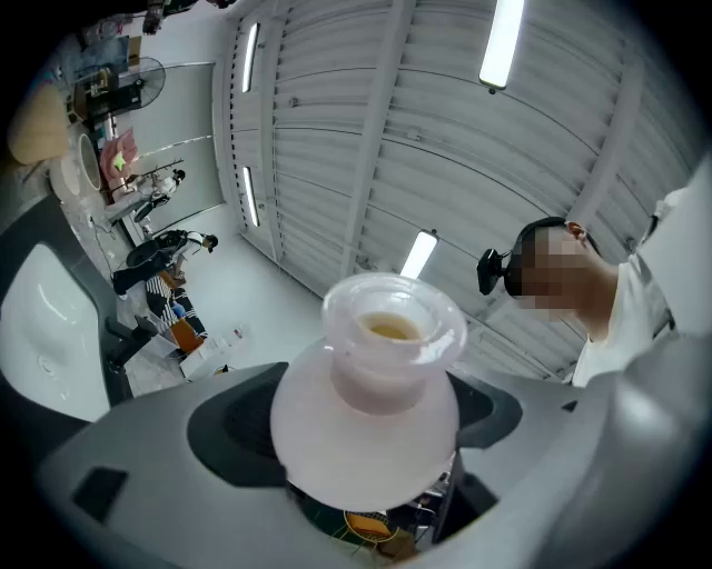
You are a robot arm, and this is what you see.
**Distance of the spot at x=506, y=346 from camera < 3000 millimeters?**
Yes

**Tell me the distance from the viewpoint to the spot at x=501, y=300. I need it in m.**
~1.515 meters

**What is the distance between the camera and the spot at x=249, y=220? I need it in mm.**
~3779 millimeters

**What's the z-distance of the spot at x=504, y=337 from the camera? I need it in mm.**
~1712 millimeters

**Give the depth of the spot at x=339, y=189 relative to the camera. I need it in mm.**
~1942 millimeters

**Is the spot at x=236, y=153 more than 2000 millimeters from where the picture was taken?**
Yes

